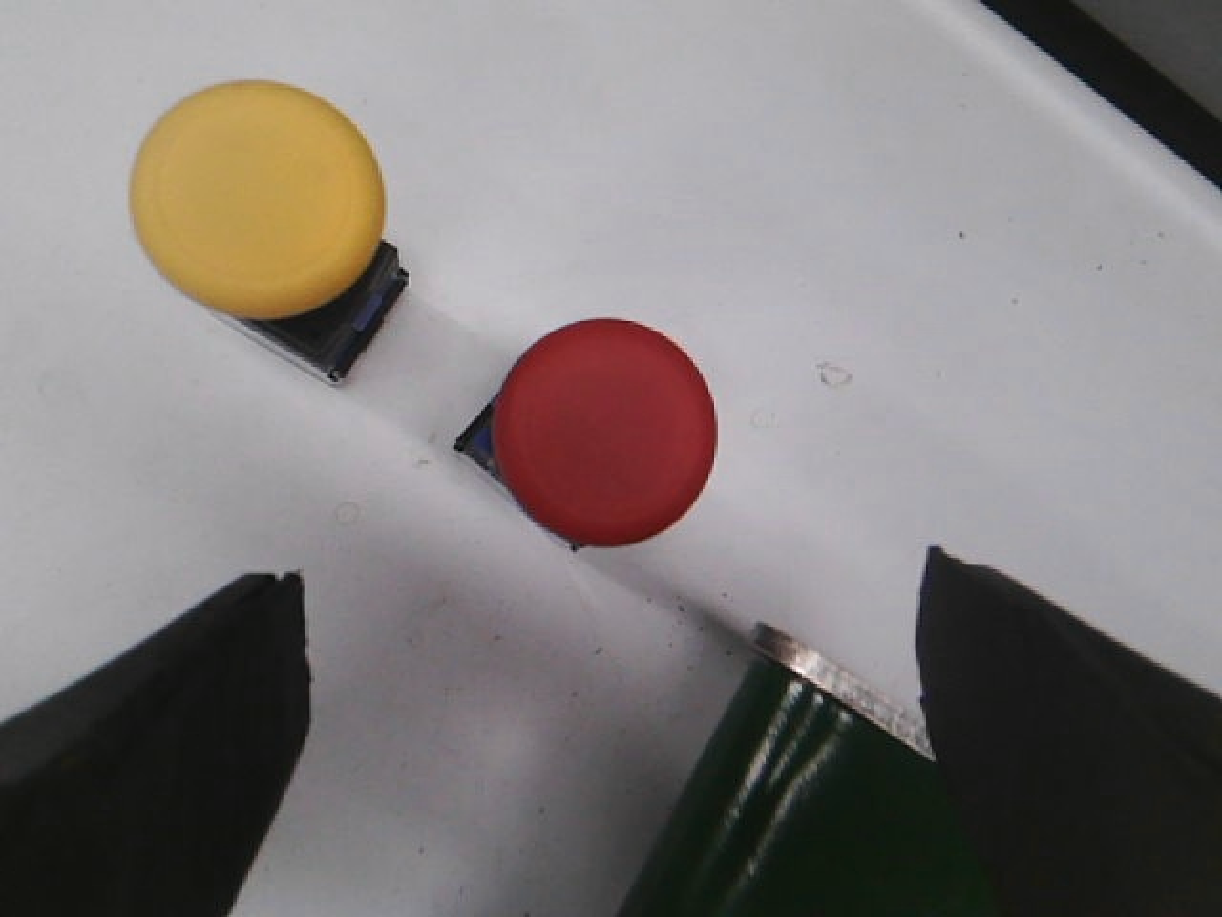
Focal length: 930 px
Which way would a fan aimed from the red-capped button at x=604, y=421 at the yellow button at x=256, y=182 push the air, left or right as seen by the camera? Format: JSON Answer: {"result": "left"}
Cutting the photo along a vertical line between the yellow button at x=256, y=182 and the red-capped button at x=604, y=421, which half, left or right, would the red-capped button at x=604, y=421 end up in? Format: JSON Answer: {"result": "right"}
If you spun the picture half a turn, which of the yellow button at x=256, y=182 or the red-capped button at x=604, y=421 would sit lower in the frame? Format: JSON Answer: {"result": "the yellow button"}
